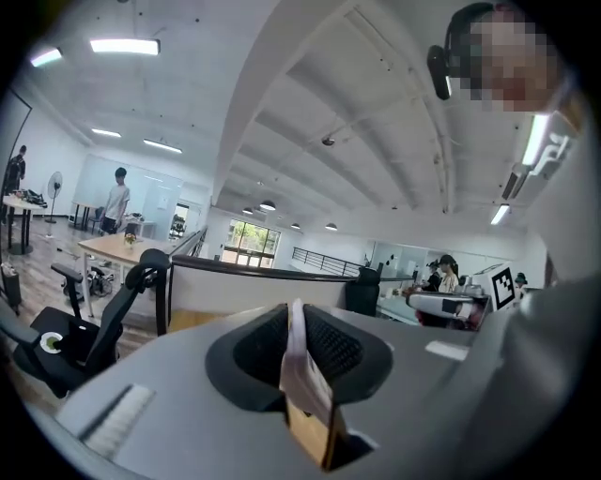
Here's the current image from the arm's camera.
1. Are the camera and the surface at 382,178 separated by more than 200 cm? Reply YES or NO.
YES
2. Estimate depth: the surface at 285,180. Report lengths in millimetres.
5409 mm from the camera.
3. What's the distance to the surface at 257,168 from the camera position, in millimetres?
Close to 4849 mm.
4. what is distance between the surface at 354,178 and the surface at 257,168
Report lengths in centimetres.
They're about 351.1 cm apart.
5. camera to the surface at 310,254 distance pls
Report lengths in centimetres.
768.3 cm.
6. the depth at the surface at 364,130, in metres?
Roughly 2.300 m from the viewpoint.
